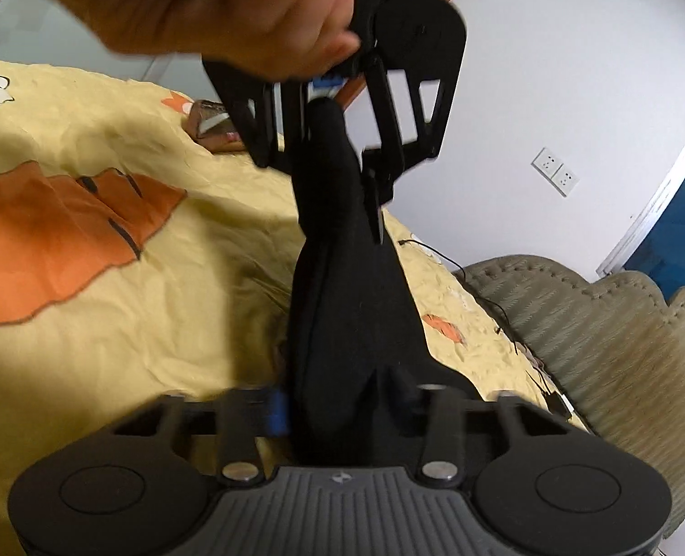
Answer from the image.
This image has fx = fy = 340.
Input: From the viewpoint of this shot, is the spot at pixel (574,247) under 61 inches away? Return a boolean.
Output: true
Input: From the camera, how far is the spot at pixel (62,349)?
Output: The spot at pixel (62,349) sits about 3.5 inches away.
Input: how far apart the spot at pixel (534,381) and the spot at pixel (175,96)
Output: That's roughly 32.9 inches.
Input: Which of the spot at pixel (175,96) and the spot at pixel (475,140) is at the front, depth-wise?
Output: The spot at pixel (175,96) is the nearer one.
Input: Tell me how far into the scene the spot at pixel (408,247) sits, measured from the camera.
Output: Roughly 26.6 inches from the viewpoint.
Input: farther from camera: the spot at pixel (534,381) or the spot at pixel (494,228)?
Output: I'd go with the spot at pixel (494,228).
